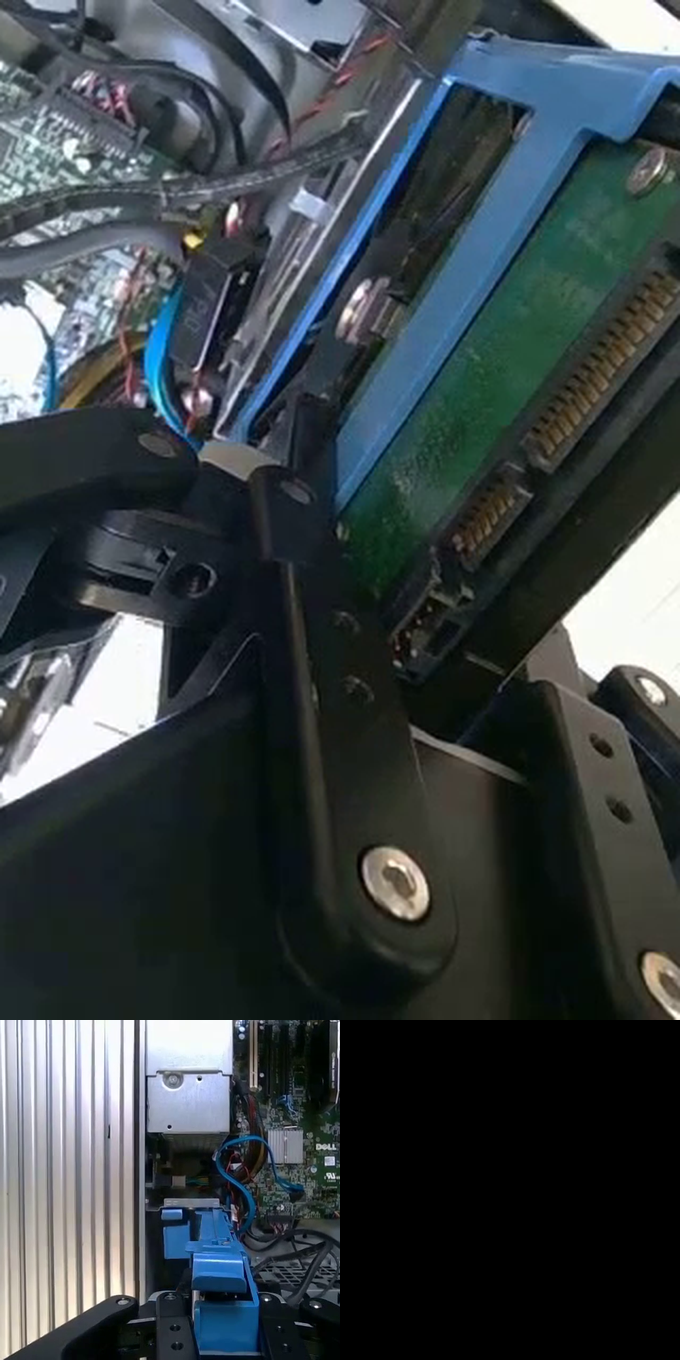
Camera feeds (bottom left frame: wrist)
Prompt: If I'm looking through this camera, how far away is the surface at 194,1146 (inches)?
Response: 10.9

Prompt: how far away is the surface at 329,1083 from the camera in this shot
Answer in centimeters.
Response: 27.8

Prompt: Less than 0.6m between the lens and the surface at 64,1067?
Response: Yes.

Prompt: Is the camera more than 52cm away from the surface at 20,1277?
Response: No.

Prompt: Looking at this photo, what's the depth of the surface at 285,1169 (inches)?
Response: 13.6

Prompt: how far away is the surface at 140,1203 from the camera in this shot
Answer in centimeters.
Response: 21.0

